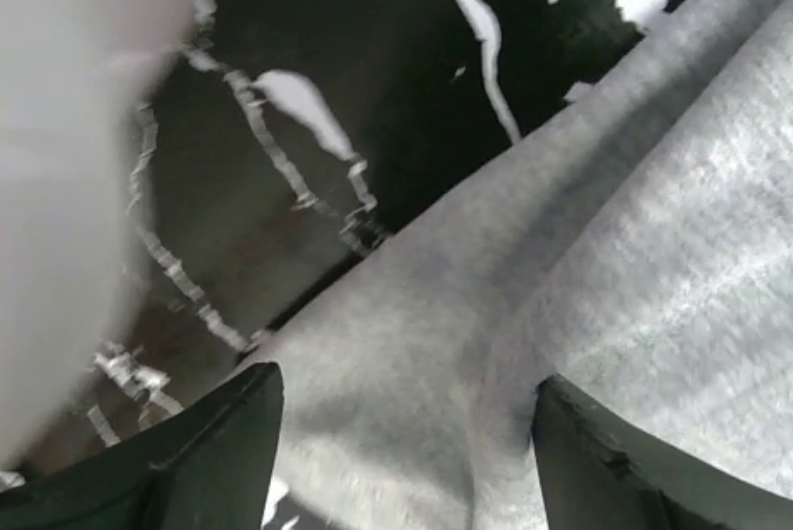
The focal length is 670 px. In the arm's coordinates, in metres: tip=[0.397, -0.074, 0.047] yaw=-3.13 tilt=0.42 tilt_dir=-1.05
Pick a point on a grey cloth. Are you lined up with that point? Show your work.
Grey cloth: pixel (721, 242)
Spot straight below the gripper: (424, 326)
Gap right in the picture ~ 0.062 m
Gap up in the picture ~ 0.033 m
Picture right, in the arm's axes = (cos(yaw), sin(yaw)) = (cos(-3.13), sin(-3.13)) = (-1.000, -0.012)
Picture up, in the arm's axes = (-sin(yaw), cos(yaw)) = (0.012, -1.000)
Move = gap right * picture right + gap up * picture up = 0.062 * (-1.000, -0.012) + 0.033 * (0.012, -1.000) = (-0.062, -0.034) m
New position = tip + move = (0.397, -0.074) + (-0.062, -0.034) = (0.335, -0.108) m
Length of the move = sqrt((-0.062)**2 + (-0.034)**2) = 0.071 m
Lined up (within 0.02 m)? 0.071 >= 0.02, so no
